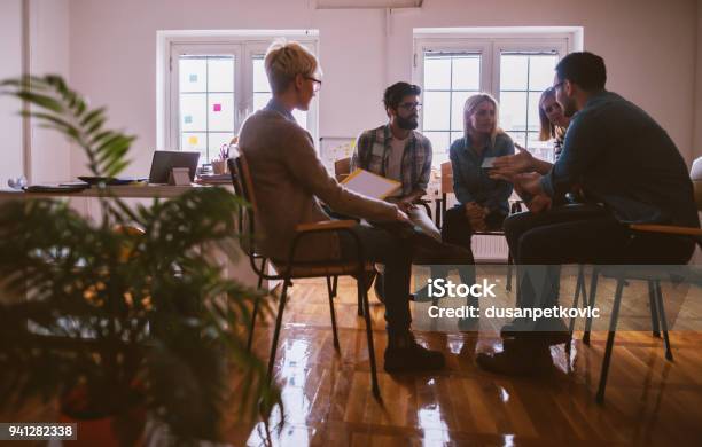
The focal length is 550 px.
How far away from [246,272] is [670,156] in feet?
6.41

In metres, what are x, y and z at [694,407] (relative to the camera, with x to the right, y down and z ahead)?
(1.17, 0.62, 1.87)

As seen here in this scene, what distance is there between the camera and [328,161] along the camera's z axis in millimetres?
4980

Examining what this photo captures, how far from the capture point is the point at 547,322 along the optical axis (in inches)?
85.9

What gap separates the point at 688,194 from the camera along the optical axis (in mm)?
1974

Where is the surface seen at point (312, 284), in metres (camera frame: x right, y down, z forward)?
(-0.28, 0.45, 4.04)

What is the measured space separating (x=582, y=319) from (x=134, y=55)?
173 inches

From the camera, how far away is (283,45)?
2.10 meters

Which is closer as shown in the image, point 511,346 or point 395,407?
point 395,407

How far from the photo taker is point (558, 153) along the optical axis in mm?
3021

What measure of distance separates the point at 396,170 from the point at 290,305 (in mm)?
1027

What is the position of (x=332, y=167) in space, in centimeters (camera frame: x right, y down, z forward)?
(-17, -50, 496)

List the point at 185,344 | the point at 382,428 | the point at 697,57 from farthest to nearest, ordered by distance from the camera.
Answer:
the point at 697,57, the point at 382,428, the point at 185,344

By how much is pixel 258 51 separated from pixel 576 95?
11.9 feet

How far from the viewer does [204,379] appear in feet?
2.71

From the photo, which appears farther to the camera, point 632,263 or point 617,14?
point 617,14

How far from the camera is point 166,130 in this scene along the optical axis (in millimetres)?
5352

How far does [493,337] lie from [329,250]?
3.89 ft

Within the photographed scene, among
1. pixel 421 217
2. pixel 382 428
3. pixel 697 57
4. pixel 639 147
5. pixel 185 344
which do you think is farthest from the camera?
pixel 697 57

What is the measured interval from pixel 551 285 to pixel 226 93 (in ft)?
13.0

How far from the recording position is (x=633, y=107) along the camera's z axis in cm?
209

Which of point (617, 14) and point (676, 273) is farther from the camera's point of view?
point (617, 14)

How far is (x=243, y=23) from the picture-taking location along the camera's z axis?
5.02m
